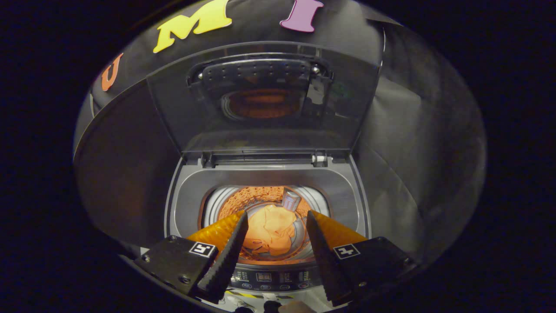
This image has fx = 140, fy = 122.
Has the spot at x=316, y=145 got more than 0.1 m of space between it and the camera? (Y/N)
Y
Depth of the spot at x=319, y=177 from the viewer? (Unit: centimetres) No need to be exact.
26 cm
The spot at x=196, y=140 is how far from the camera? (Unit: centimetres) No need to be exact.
24 cm
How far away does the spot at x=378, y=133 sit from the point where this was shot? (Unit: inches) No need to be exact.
19 in
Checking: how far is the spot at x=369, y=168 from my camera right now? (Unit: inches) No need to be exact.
23 in
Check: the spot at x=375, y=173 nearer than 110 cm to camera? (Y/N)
Y
